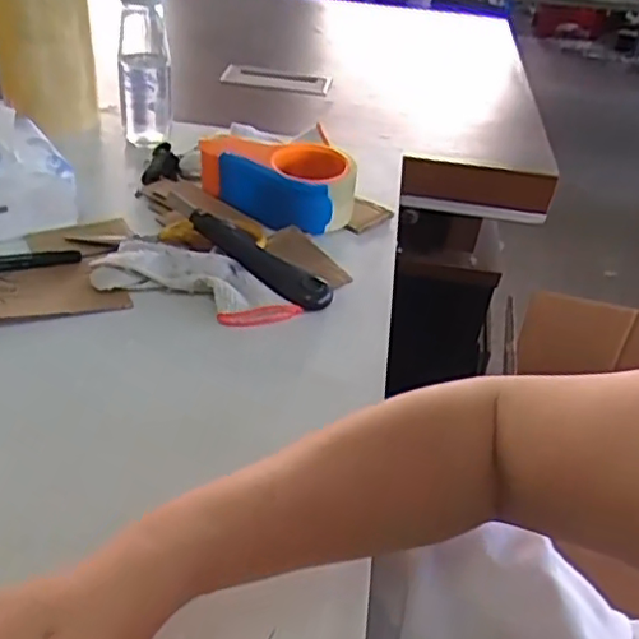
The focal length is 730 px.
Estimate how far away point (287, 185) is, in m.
0.703
